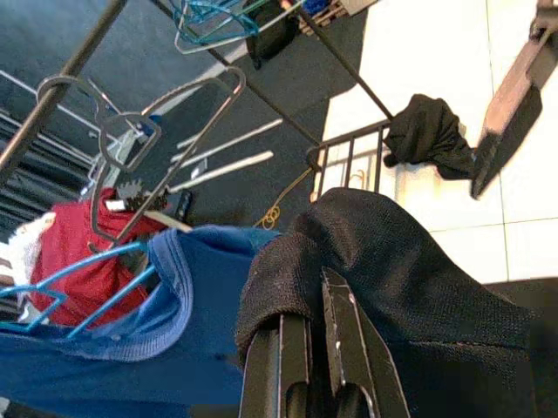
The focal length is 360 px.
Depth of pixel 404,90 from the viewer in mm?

1226 mm

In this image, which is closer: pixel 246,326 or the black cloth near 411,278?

Pixel 246,326

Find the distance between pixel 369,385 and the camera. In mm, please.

63 mm

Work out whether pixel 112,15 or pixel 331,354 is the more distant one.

Pixel 112,15

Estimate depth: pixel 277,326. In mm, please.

77 mm

